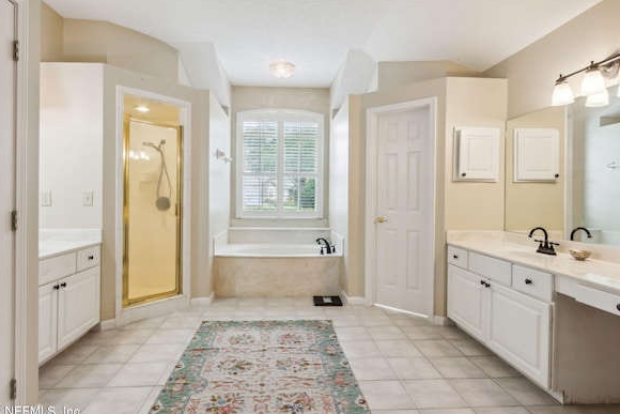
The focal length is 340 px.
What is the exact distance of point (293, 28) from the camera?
327cm

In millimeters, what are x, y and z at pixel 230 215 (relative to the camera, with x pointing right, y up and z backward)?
(-1249, -133, -5255)

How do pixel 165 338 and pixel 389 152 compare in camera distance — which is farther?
pixel 389 152

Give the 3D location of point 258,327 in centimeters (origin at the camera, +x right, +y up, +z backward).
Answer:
(-46, -107, -300)

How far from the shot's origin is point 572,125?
2.45m

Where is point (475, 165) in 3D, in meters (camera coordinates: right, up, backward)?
(1.50, 0.38, -3.09)

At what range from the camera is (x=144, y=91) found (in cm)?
306

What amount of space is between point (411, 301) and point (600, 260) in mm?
1569

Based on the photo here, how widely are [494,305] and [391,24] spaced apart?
2.46 metres

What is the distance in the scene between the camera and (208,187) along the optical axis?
11.7 ft

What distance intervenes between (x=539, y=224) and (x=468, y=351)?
1.16 m

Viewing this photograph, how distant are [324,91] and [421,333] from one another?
12.5ft

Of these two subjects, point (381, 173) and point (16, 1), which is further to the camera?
point (381, 173)

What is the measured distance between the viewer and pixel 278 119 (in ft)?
17.4

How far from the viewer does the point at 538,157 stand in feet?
9.12

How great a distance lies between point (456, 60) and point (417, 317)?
2599 millimetres

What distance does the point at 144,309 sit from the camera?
3.16 metres

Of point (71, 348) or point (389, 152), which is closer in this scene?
point (71, 348)

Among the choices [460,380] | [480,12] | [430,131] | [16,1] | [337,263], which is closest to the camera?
[16,1]

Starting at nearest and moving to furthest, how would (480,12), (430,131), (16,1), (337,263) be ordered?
1. (16,1)
2. (480,12)
3. (430,131)
4. (337,263)

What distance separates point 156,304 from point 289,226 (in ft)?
7.98

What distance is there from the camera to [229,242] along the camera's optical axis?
4.99 meters

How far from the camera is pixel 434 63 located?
11.6ft
